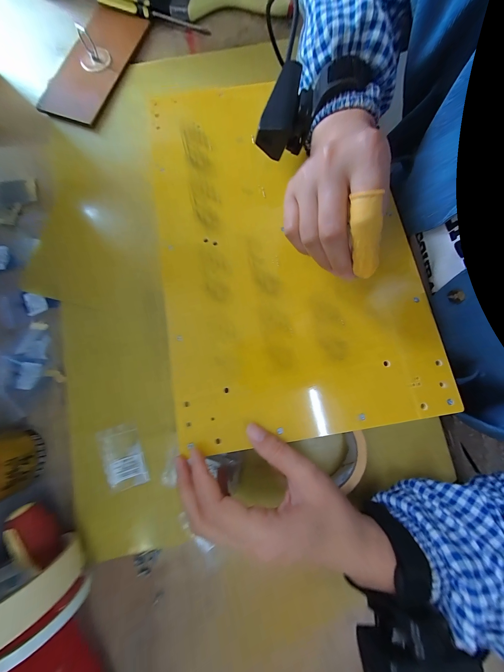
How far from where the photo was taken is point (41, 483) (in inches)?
9.47

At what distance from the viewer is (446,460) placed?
0.26m

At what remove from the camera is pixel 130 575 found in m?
0.23

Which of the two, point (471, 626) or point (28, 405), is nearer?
point (471, 626)

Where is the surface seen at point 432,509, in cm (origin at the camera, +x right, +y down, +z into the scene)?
(15.8, 15.1, 19.6)

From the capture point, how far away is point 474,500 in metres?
0.19

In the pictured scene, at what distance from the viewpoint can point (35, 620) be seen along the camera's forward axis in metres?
0.16

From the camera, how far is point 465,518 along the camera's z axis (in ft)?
0.60

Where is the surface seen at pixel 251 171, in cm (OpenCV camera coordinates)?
(-0.1, -17.9, 24.4)

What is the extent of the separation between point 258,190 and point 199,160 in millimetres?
74

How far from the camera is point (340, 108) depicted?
18.4cm

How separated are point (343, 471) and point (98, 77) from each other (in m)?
0.59

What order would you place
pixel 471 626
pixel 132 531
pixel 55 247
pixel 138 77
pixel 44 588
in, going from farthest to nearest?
pixel 138 77 > pixel 55 247 > pixel 132 531 > pixel 44 588 > pixel 471 626

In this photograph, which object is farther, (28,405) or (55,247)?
(55,247)

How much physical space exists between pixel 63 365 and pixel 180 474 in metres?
0.19

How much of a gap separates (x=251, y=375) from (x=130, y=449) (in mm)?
159

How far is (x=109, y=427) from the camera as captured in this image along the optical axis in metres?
0.24

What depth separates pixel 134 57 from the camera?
32.0 cm

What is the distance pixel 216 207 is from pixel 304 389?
202mm

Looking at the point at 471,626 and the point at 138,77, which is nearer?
the point at 471,626

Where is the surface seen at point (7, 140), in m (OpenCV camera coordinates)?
(-0.332, -0.265, 0.304)

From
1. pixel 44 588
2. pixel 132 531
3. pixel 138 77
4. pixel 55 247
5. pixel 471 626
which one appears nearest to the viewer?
pixel 471 626

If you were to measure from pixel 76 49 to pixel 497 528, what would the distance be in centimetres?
70.6
